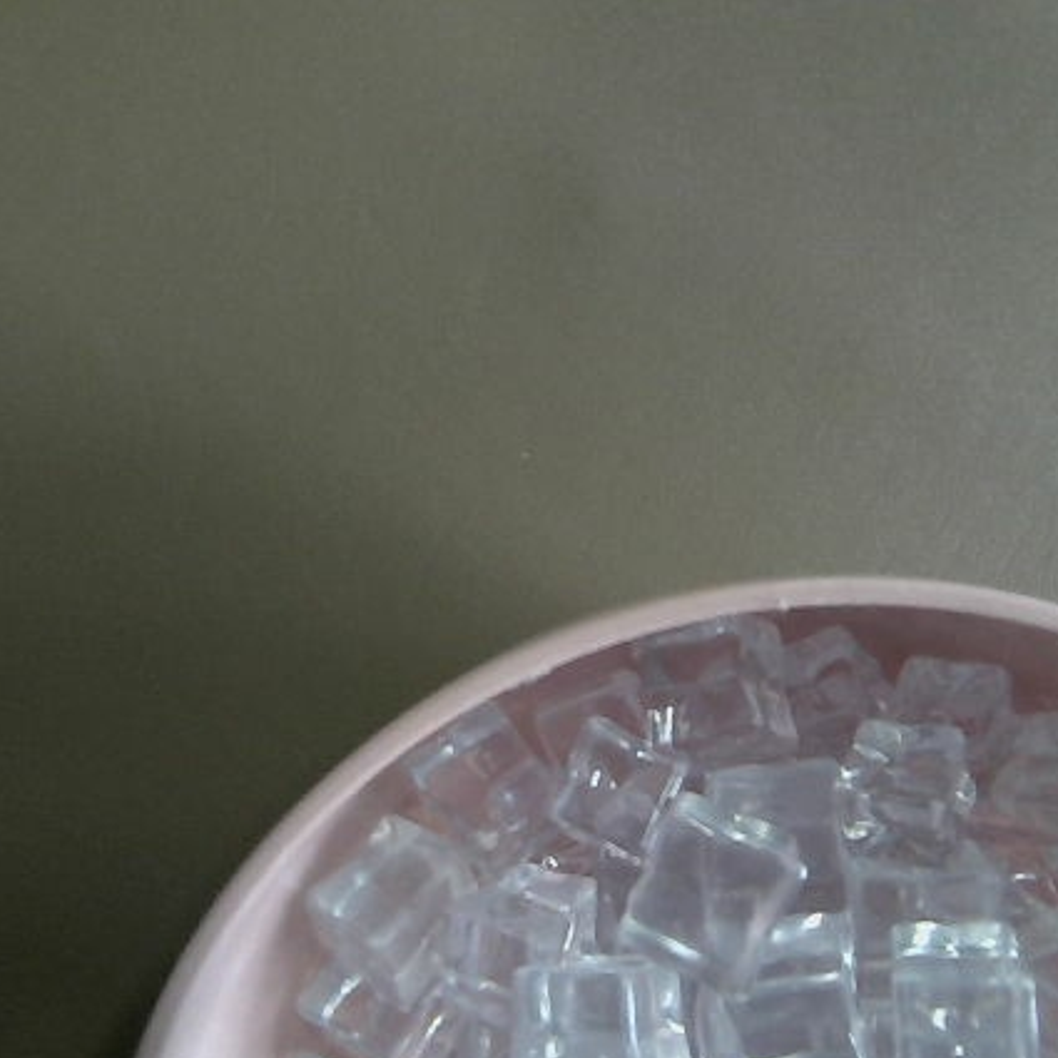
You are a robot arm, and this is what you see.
Question: Is the width of the ice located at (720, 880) under 5 centimeters? Return JSON.
Answer: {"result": true}

Question: Does the ice need moving right or left to be centred horizontally in the frame? Return JSON.
Answer: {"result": "left"}

